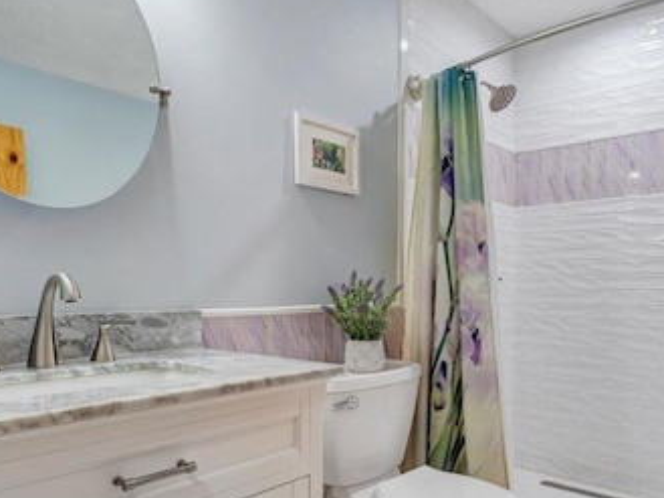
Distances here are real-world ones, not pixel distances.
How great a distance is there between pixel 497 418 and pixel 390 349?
0.47 m

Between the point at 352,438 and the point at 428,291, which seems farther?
the point at 428,291

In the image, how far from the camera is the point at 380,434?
1661 mm

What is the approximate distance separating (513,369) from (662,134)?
1296mm

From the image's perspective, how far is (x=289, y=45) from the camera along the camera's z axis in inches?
73.3

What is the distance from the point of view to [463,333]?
1.86m

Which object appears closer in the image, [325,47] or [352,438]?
[352,438]

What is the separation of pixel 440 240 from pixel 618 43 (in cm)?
143

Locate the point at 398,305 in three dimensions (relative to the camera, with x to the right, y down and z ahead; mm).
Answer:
(261, 217, 2101)

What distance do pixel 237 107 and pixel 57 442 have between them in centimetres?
114

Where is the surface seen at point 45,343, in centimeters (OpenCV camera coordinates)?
(-56, 20, 121)

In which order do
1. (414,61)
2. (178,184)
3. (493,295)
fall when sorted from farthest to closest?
(414,61), (493,295), (178,184)

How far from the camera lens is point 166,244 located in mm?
1530

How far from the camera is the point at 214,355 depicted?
1392 mm

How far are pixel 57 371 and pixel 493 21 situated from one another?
2483 mm

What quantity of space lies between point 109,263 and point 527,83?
226 cm

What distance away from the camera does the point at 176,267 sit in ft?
5.06

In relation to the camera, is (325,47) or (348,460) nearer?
(348,460)

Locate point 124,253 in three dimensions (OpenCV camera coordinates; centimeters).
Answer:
(-49, 2, 145)

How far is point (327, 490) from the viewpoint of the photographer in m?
1.69

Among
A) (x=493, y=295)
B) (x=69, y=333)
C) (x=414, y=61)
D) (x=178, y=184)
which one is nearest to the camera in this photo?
(x=69, y=333)

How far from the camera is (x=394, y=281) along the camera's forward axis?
7.04 feet

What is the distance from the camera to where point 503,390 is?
8.71ft
